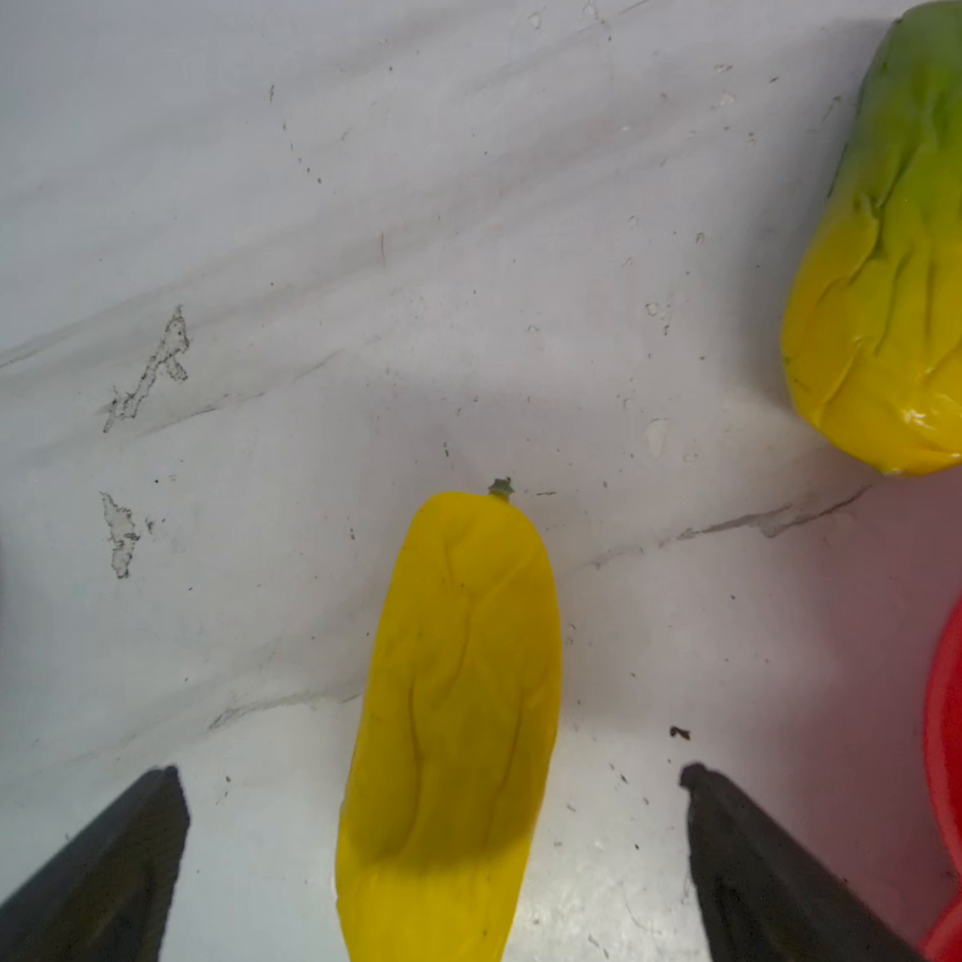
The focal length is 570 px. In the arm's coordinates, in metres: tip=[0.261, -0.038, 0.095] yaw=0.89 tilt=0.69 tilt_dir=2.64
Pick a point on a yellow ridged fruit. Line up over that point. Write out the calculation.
Yellow ridged fruit: pixel (460, 709)
Where the gripper would land: (454, 762)
Offset right in the picture ≈ 0.002 m
Offset up in the picture ≈ 0.010 m
Picture right, in the arm's axes = (cos(yaw), sin(yaw)) = (cos(0.89), sin(0.89)) = (0.629, 0.777)
Picture up, in the arm's axes = (-sin(yaw), cos(yaw)) = (-0.777, 0.629)
Move = offset right * picture right + offset up * picture up = 0.002 * (0.629, 0.777) + 0.010 * (-0.777, 0.629) = (-0.007, 0.008) m
Target = tip + move = (0.261, -0.038) + (-0.007, 0.008) = (0.254, -0.030) m
Length of the move = sqrt((-0.007)^2 + 0.008^2) = 0.011 m
Lined up before moving (within 0.02 m)? 0.011 < 0.02, so yes
